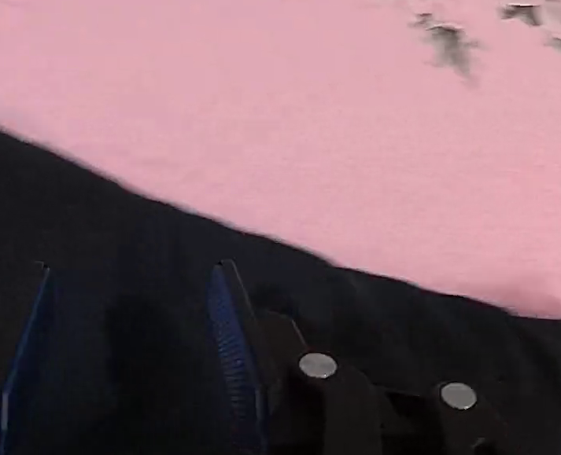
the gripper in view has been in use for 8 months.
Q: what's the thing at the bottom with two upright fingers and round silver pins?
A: a robot gripper
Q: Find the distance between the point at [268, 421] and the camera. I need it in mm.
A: 80
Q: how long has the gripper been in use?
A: it's been in use for 8 months.
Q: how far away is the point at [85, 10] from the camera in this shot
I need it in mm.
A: 269
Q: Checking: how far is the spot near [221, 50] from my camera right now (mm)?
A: 257
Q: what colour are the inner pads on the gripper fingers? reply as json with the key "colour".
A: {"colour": "blue"}
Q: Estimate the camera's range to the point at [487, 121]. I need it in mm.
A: 248
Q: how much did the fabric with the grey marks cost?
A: can't tell from the photo
